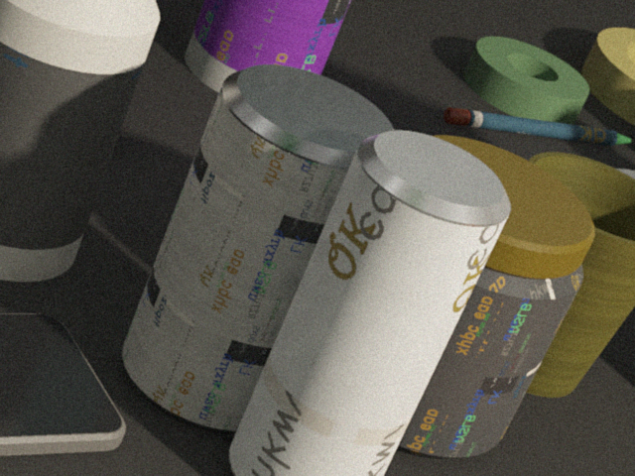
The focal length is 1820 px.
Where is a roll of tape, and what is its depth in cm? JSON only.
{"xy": [525, 80], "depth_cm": 102.5}
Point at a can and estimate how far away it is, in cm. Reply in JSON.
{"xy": [242, 239], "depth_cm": 61.7}
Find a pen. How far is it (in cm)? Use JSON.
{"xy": [533, 127], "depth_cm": 100.5}
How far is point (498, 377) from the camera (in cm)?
67.4
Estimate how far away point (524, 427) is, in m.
0.740
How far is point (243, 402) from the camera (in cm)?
64.8
